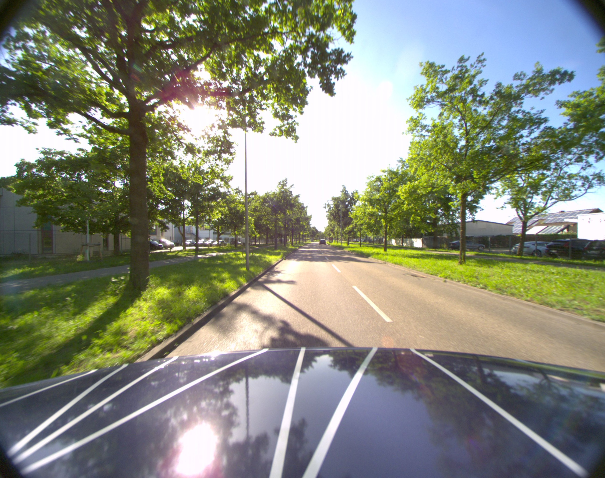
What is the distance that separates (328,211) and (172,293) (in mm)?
39427

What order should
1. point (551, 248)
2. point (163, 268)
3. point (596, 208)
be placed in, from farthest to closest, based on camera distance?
point (596, 208)
point (551, 248)
point (163, 268)

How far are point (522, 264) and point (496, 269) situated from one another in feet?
11.3

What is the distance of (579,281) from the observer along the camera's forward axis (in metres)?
7.34

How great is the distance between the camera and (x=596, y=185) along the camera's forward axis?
13663 mm

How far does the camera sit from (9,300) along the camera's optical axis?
5233mm

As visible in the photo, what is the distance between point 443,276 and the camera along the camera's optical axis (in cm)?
804

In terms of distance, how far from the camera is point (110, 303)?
5.09 m

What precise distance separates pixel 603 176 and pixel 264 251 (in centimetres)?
2702

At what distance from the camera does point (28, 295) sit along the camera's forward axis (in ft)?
19.4

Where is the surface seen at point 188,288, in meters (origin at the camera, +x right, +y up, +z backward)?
(-3.65, -1.49, -6.75)

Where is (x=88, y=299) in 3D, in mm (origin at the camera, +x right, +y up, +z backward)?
(-5460, -1479, -5389)

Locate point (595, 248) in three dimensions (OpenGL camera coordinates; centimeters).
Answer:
(2006, -51, -1460)

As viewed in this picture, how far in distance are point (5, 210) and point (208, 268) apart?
2755 centimetres

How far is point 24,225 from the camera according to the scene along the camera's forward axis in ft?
70.8

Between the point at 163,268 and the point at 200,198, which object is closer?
the point at 163,268

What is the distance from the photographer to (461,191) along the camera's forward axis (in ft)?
32.5

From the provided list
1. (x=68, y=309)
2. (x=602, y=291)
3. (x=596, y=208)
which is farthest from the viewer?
(x=596, y=208)

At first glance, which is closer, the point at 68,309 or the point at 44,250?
the point at 68,309

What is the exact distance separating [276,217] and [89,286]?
64.9ft

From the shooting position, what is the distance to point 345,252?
87.8 feet

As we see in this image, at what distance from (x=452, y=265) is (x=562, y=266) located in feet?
17.3

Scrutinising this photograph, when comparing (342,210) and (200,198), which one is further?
(342,210)
